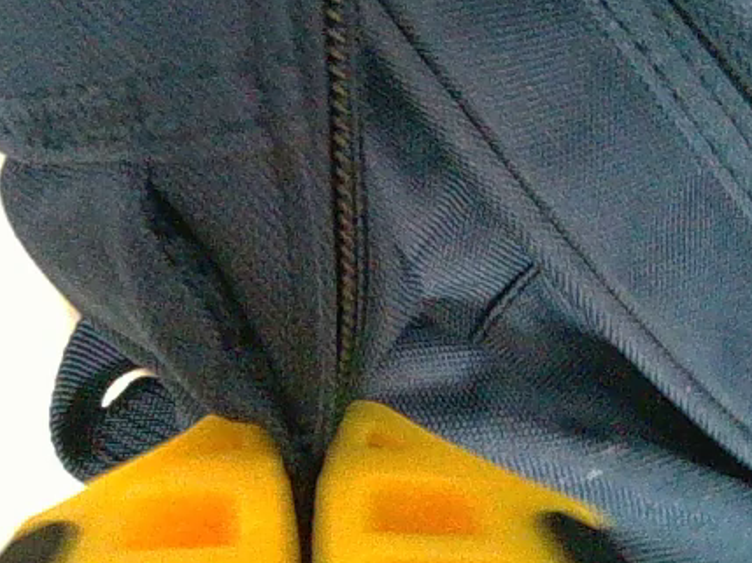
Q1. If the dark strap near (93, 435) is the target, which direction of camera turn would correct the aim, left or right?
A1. left

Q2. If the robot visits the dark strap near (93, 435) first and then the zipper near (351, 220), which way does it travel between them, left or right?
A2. right

